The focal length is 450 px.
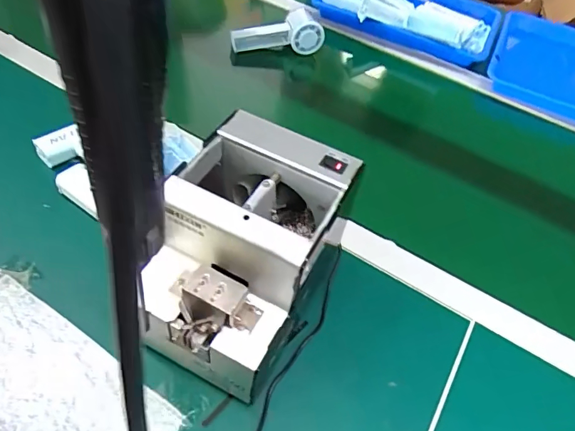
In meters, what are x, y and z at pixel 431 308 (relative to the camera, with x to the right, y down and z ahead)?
(0.150, 0.097, 0.469)

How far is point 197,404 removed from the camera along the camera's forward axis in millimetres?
375

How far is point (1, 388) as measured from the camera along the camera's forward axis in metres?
0.361

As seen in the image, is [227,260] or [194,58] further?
[194,58]

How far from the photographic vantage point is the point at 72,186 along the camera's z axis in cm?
48.3

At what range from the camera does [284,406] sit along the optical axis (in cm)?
38.2

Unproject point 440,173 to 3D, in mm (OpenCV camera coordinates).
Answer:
(214, -58, 630)

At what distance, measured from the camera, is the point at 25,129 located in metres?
0.641

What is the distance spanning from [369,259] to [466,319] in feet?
0.380

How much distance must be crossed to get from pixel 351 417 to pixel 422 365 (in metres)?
0.087

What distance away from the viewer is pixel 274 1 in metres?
0.867

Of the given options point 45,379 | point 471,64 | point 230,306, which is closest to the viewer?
point 230,306

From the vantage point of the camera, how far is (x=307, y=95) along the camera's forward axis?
0.846m

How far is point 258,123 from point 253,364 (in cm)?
20.2

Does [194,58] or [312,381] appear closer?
[312,381]

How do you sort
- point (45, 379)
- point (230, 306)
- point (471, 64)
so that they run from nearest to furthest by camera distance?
1. point (230, 306)
2. point (45, 379)
3. point (471, 64)

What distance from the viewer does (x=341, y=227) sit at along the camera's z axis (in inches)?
19.34

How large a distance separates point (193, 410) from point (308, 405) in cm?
9.7

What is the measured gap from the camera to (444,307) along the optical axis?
1.546 feet

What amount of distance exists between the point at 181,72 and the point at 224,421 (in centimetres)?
68.9

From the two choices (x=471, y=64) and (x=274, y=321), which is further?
(x=471, y=64)

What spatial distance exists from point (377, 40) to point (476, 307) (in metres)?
0.524

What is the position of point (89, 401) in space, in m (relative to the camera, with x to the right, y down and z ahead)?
(-0.160, 0.151, 0.365)
